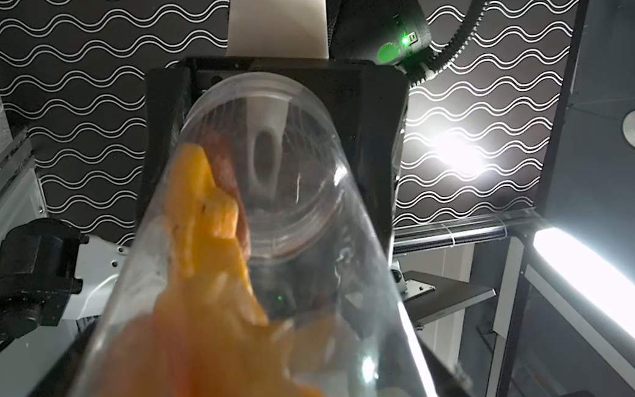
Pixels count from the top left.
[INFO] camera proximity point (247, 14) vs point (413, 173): point (247, 14)
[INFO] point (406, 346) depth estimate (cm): 8
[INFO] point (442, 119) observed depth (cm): 75
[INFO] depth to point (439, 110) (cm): 74
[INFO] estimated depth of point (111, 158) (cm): 64
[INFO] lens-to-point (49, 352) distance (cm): 65
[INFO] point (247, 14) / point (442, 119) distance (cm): 64
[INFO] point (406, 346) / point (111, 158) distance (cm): 67
